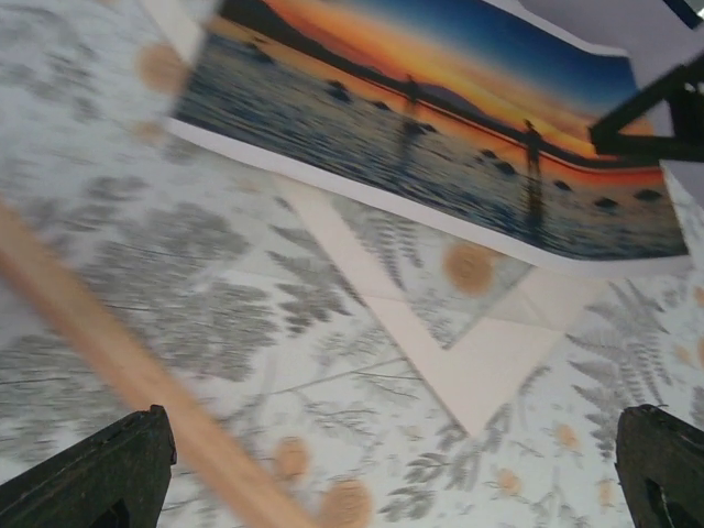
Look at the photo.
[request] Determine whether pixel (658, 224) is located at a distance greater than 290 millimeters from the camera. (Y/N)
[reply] Y
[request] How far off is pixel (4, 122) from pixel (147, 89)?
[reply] Around 77 millimeters
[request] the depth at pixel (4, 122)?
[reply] Around 266 millimeters
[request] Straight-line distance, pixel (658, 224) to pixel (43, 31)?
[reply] Around 493 millimeters
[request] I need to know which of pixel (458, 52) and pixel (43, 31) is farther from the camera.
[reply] Pixel (458, 52)
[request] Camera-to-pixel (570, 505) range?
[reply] Around 293 millimeters
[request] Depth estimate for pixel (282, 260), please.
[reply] Around 291 millimeters
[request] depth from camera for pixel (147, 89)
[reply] Around 303 millimeters
